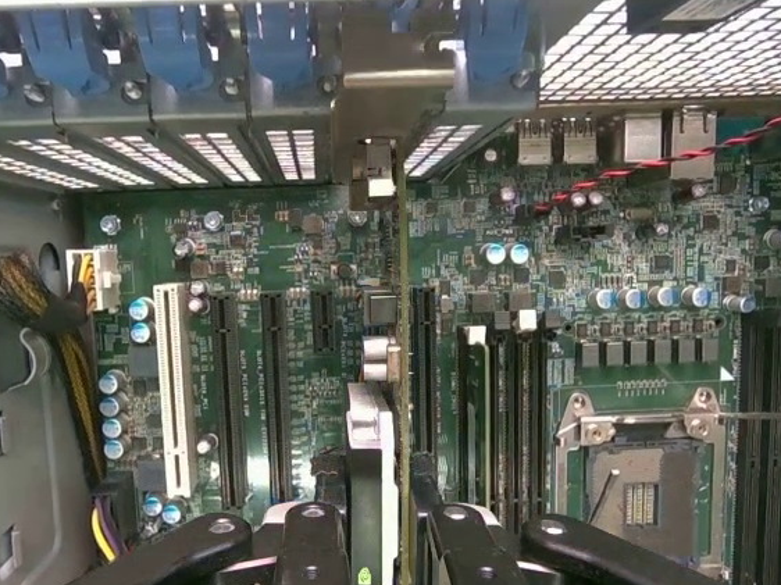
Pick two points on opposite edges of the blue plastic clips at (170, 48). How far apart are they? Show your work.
Actual span: about 1.1 cm
Opposite edges: (142, 55), (201, 42)
Span in pixels = sqrt((201 - 142)^2 + (55 - 42)^2) = 60 px
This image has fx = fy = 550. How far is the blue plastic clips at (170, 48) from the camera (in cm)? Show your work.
Depth = focal length * actual span / span in pixels = 550 * 1.1 / 60 = 10.1 cm
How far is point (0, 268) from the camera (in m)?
0.16
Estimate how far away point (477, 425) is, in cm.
21.6
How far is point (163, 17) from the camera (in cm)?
9.7
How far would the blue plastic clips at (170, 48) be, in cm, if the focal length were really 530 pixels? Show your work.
Depth = focal length * actual span / span in pixels = 530 * 1.1 / 60 = 9.7 cm
